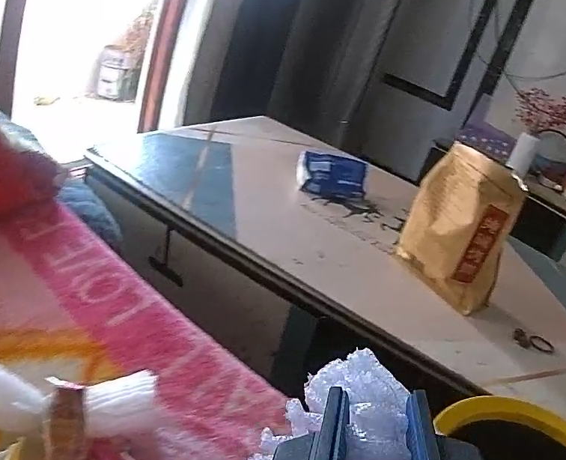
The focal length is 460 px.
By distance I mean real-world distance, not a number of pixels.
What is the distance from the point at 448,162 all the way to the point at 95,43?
2.507 metres

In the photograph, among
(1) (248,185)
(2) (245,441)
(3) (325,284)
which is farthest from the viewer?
(1) (248,185)

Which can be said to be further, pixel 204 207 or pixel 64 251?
pixel 204 207

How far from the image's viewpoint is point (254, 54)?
6.132 ft

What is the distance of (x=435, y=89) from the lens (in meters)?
2.222

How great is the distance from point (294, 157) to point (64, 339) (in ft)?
3.093

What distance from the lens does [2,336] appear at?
0.296 metres

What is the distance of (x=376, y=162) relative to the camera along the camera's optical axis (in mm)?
2480

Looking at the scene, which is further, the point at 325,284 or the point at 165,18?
the point at 165,18

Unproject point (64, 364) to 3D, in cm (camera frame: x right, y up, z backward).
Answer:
(-16.0, -8.8, -29.3)

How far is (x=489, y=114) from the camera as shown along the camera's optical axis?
2052mm

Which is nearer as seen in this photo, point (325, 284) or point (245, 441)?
point (245, 441)

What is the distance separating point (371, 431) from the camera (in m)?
0.111

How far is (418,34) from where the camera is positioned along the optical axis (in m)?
2.182

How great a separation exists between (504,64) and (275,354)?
6.247ft

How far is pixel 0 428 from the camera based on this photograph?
220 millimetres

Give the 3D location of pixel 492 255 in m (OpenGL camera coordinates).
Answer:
(0.336, -0.036, -0.690)

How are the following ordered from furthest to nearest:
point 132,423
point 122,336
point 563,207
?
point 563,207 → point 122,336 → point 132,423

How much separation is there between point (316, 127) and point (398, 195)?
1173mm

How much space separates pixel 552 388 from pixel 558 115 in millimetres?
1580

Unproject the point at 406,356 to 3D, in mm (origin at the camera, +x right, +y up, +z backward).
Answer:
(174, -180, -619)

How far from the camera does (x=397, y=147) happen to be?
7.864 ft

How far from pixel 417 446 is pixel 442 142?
198.6 cm
